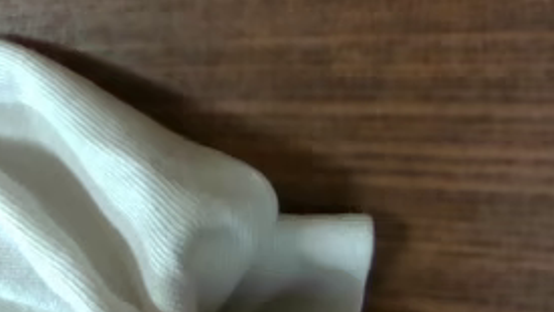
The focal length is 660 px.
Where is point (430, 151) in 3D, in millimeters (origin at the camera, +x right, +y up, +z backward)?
(20, 1, -92)

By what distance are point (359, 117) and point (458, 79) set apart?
0.014m

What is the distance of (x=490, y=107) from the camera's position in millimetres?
90

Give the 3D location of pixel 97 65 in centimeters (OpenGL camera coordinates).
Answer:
(-2.8, 1.4, -9.8)

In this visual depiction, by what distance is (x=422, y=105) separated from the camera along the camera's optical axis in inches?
3.60

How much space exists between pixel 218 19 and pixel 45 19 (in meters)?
0.028

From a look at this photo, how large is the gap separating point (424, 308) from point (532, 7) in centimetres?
4.3

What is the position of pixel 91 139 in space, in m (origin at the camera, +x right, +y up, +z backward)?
(-0.028, 0.002, -0.095)

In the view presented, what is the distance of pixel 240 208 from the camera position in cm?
9.2

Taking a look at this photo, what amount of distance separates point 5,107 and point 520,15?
3.02 inches

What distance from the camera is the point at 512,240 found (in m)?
0.092

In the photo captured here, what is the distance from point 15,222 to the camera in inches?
3.85

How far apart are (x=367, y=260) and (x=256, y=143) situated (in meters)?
0.022

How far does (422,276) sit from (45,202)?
0.185ft

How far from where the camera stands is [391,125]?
9.3 cm

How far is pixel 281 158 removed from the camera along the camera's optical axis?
0.314ft

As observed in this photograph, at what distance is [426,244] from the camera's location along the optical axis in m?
0.094

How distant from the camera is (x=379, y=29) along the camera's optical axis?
0.091 m
